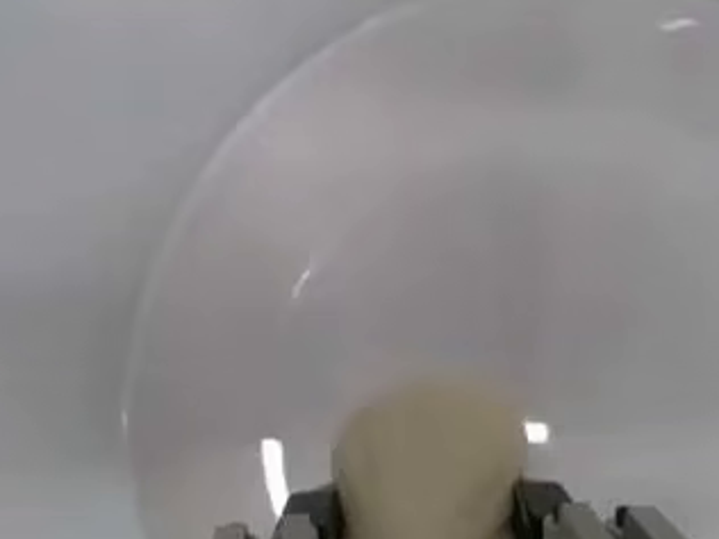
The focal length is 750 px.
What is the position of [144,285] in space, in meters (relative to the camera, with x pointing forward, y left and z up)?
(0.276, 0.078, -0.006)

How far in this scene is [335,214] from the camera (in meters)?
0.268

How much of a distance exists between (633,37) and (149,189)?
181 millimetres

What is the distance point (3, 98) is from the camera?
275mm

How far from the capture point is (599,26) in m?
0.266

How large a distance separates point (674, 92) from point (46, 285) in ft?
0.776

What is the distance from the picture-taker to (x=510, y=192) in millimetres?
273

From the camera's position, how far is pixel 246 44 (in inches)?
11.00

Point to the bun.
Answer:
[428, 467]

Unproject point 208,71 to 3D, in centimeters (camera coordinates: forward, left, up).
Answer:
(27.8, 5.4, 7.1)

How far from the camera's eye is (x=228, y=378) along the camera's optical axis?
0.265 metres

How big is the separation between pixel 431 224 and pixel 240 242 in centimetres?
6.8

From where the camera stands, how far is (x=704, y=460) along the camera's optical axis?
0.905ft

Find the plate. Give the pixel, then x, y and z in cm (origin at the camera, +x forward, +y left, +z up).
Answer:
(610, 239), at (27.5, -9.3, 1.1)

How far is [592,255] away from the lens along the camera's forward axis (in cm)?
27.5

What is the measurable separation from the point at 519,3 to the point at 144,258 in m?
0.160
